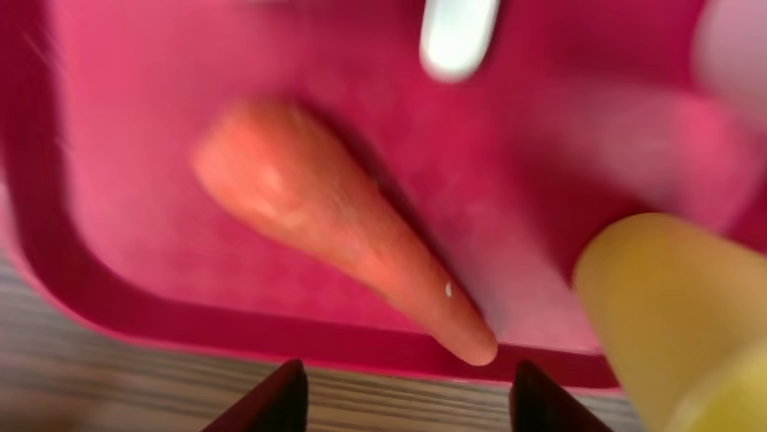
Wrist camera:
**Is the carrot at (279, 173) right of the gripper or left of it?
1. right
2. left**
2

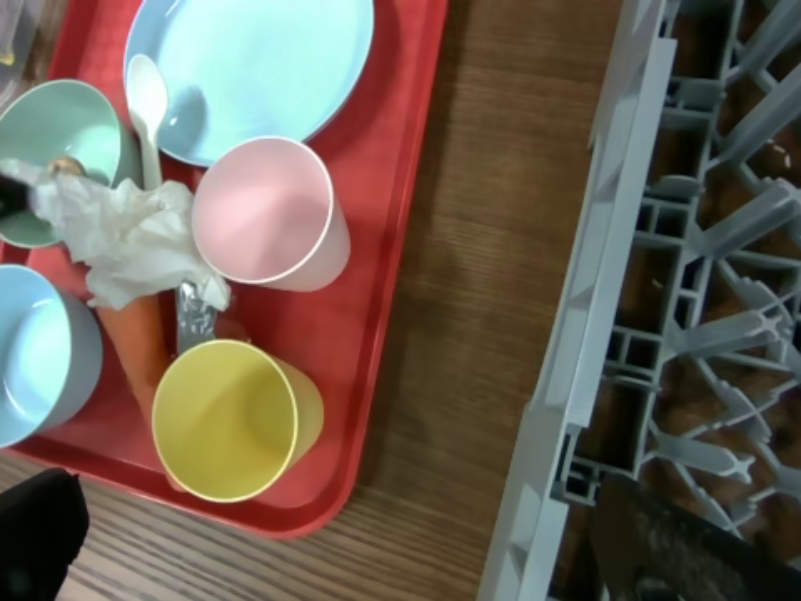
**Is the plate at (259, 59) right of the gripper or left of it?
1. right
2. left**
2

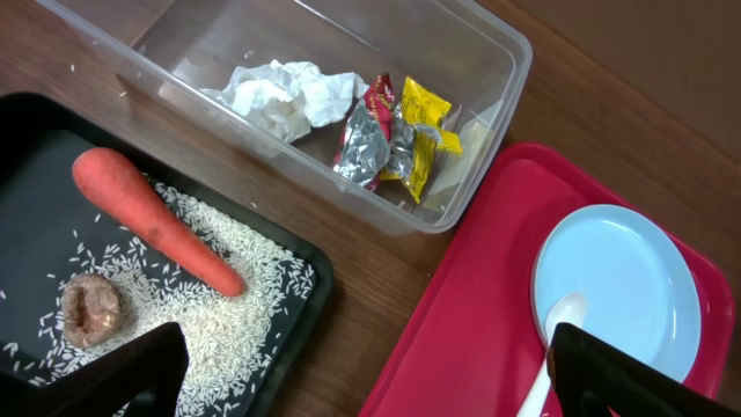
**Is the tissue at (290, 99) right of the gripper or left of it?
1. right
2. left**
2

